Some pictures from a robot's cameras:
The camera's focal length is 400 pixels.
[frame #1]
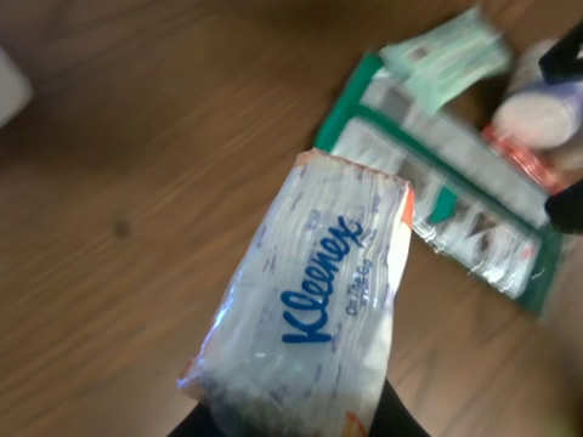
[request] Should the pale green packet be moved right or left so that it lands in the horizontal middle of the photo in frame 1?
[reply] left
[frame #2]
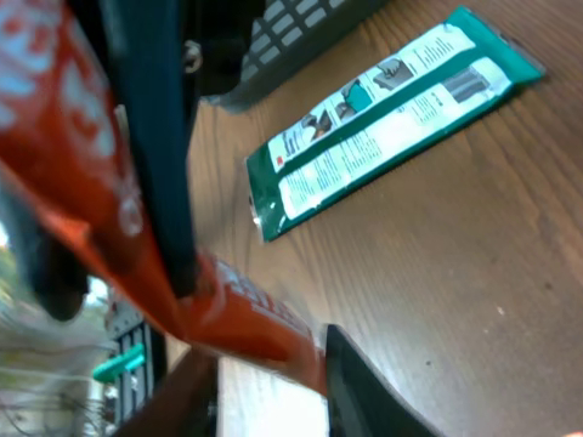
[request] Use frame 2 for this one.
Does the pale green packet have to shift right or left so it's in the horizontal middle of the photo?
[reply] left
